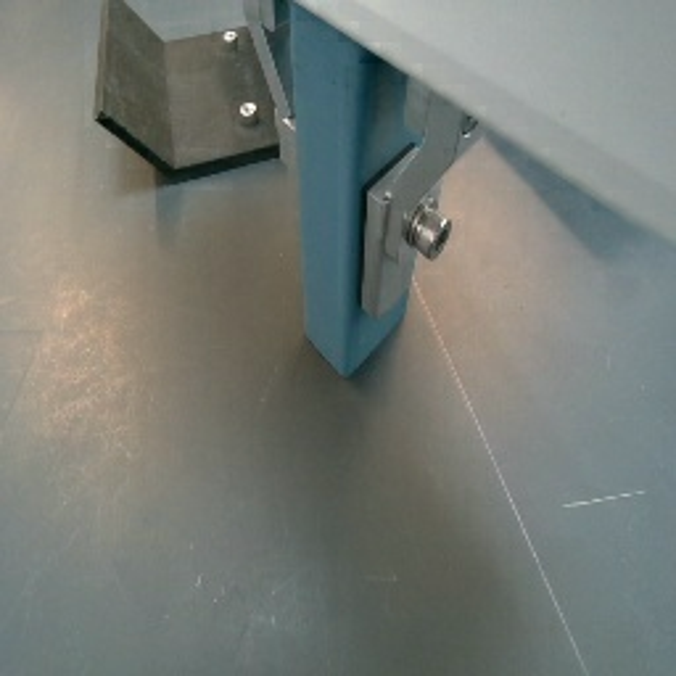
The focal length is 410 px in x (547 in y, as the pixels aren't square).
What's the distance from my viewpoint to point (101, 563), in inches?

5.3

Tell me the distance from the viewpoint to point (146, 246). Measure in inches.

8.0

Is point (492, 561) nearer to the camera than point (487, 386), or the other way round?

point (492, 561)

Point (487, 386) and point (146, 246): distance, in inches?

6.5

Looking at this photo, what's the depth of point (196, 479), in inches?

5.8

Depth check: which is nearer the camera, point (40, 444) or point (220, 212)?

point (40, 444)

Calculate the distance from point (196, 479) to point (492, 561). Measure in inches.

4.0

